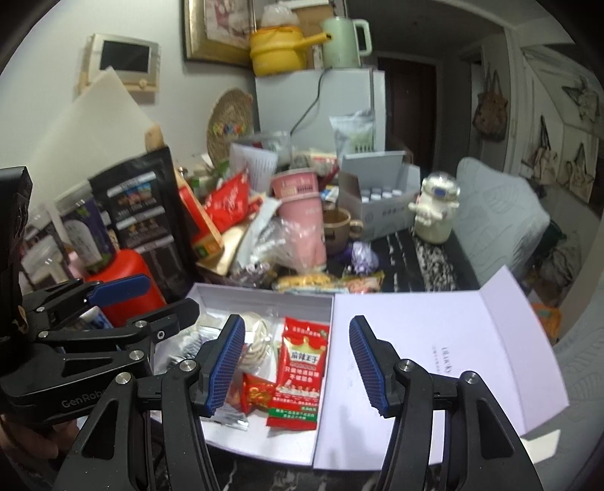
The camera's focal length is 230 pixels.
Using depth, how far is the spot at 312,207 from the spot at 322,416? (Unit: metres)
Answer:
0.310 metres
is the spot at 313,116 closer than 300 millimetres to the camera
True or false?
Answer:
False.
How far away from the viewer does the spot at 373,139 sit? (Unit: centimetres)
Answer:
Somewhere near 55.3 centimetres.
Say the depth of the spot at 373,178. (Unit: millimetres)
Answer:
Maybe 524 millimetres.
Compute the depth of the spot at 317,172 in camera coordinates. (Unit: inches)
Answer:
The spot at 317,172 sits about 24.7 inches away.
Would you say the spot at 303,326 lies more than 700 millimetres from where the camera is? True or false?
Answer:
False.
